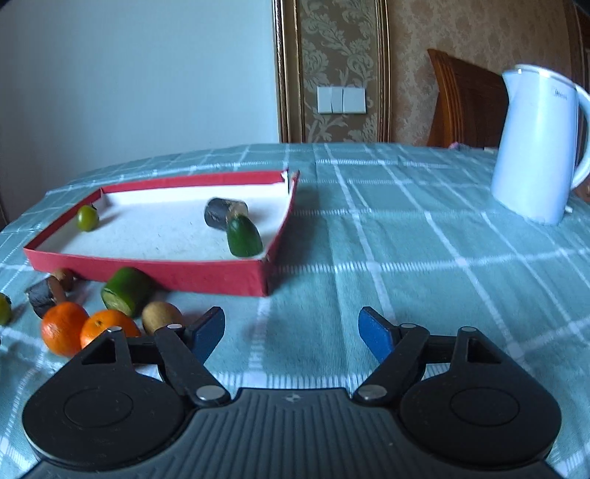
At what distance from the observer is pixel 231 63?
2.384 feet

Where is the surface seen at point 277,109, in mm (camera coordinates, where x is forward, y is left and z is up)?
(767, 45, 414)

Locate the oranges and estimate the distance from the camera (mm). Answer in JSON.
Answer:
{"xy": [63, 327], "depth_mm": 133}

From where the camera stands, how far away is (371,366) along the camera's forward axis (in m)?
0.147

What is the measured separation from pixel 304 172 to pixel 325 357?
33.8cm

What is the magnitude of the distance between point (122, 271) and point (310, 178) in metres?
0.304

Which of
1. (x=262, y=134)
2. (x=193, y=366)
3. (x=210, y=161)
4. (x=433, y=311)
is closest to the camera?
(x=193, y=366)

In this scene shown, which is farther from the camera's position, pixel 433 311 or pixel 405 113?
pixel 405 113

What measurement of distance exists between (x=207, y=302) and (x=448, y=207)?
309 millimetres

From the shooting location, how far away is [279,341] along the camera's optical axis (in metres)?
0.166

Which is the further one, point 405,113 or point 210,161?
point 405,113

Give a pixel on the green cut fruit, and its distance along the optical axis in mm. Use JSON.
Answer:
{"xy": [126, 292], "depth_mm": 175}

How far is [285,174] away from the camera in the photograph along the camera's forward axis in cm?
33.6

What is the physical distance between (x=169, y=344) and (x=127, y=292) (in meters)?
0.129

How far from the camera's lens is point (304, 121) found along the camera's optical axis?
31.94 inches

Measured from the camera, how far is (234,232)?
0.756 feet

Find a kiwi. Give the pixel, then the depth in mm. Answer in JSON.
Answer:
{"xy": [161, 316], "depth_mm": 157}

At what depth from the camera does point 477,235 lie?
26.1 centimetres

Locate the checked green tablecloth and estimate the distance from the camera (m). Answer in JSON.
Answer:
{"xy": [423, 258], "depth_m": 0.233}

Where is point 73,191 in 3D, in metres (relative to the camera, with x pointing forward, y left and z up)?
(0.486, 0.509, 0.125)

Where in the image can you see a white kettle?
(534,146)

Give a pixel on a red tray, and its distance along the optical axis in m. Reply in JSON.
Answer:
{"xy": [155, 273], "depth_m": 0.194}

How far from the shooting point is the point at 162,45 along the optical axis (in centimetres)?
63.4
